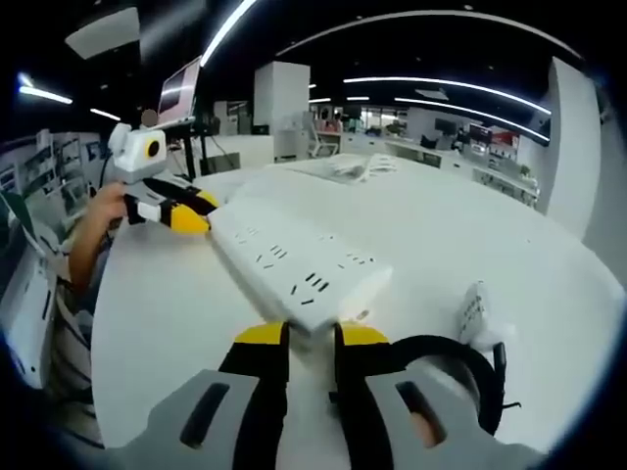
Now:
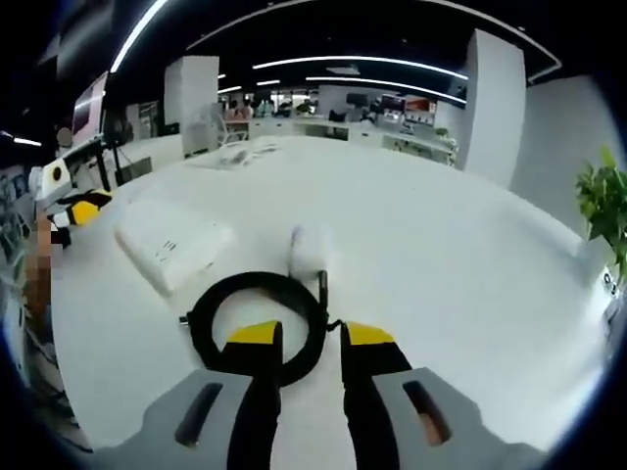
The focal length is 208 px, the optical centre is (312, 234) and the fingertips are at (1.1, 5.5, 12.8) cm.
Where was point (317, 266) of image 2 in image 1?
[499, 339]
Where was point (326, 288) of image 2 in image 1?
[505, 363]
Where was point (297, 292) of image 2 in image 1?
[474, 364]
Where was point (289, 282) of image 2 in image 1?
[471, 354]
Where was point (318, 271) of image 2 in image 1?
[497, 343]
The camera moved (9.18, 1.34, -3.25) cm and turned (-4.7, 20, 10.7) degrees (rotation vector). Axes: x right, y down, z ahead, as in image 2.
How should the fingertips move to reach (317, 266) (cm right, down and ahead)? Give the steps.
Match in image 1: (499, 339)
Lens distortion: too large to triangulate
Estimated depth: about 15.4 cm
Right of the camera = (x - centre x) * depth / focal length = (317 - 312) * 15.4 / 208 = 0.4 cm
Down from the camera = (y - centre y) * depth / focal length = (266 - 234) * 15.4 / 208 = 2.4 cm
Offset = (right, down, depth) - fingertips = (0.4, 2.4, 15.4) - (1.1, 5.5, 12.8) = (-0.7, -3.1, 2.6) cm
Is that point where the fingertips would close? no
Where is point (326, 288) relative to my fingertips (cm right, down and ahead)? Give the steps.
Match in image 1: (505, 363)
Lens distortion: too large to triangulate
Estimated depth: about 14.0 cm
Right of the camera = (x - centre x) * depth / focal length = (326 - 312) * 14.0 / 208 = 0.9 cm
Down from the camera = (y - centre y) * depth / focal length = (288 - 234) * 14.0 / 208 = 3.6 cm
Offset = (right, down, depth) - fingertips = (0.9, 3.6, 14.0) - (1.1, 5.5, 12.8) = (-0.2, -1.9, 1.2) cm
Is that point where the fingertips would close? no
